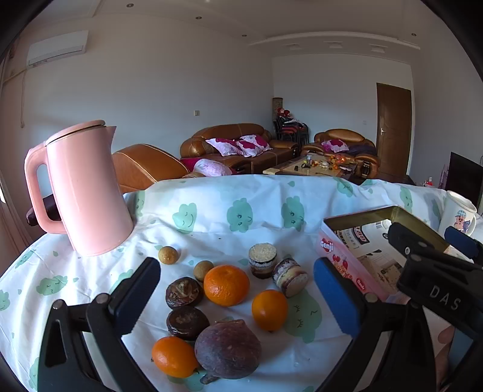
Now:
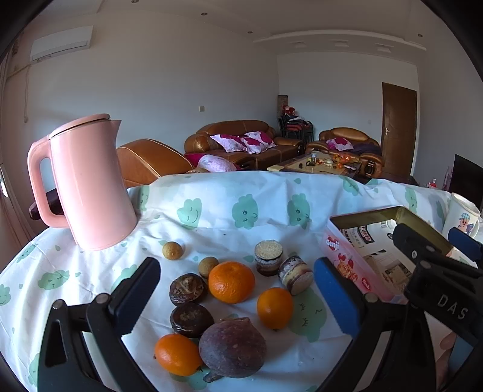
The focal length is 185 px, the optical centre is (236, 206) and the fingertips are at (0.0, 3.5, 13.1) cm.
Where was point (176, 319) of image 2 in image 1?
[172, 322]
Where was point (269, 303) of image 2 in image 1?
[263, 305]
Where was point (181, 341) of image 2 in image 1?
[177, 343]
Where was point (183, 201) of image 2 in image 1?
[179, 206]
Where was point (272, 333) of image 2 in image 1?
[267, 335]
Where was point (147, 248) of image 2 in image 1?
[143, 253]
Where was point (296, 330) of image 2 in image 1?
[291, 332]
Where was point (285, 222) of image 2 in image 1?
[279, 225]
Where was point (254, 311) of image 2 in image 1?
[249, 313]
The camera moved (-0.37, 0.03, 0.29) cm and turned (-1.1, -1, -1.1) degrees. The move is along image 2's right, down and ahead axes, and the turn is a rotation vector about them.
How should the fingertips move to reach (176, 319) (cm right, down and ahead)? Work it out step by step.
In image 1: (172, 322)
Lens distortion: too large to triangulate
Depth ≈ 13.1 cm
Right of the camera ≈ -5.1 cm
Down from the camera ≈ 9.7 cm
From the fingertips = (right, down, depth) − fingertips = (-5.1, 9.7, 13.1) − (0.0, 3.5, 13.1) = (-5.1, 6.2, 0.0) cm
Would the fingertips close on that exact spot? no
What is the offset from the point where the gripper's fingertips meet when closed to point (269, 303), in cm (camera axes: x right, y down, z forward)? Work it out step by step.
In image 1: (263, 305)
Lens distortion: too large to triangulate
Depth ≈ 14.3 cm
Right of the camera ≈ 2.9 cm
Down from the camera ≈ 8.5 cm
From the fingertips = (right, down, depth) − fingertips = (2.9, 8.5, 14.3) − (0.0, 3.5, 13.1) = (2.9, 5.0, 1.2) cm
Would the fingertips close on that exact spot? no
